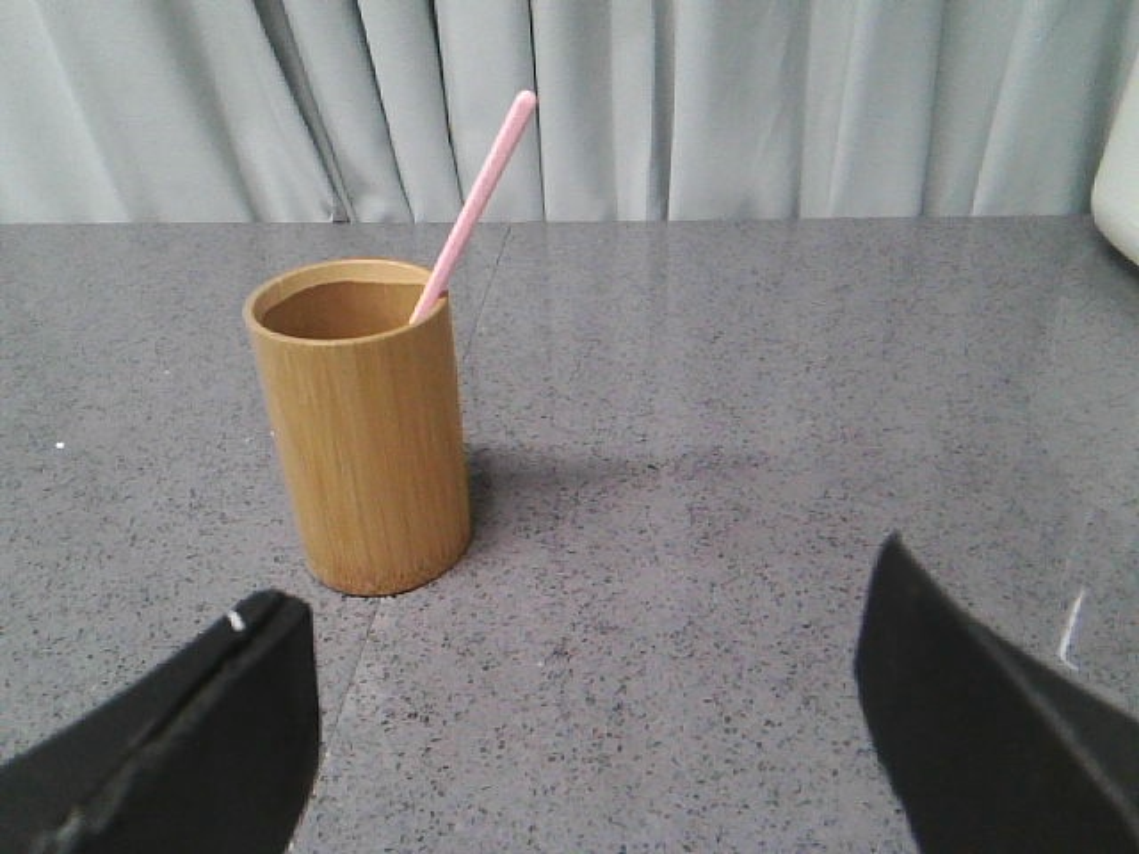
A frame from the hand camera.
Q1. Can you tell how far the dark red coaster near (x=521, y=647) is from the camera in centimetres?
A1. The camera can't see the dark red coaster from here.

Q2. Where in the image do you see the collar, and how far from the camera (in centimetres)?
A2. I can't spot any collar.

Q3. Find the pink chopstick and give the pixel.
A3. (x=472, y=209)

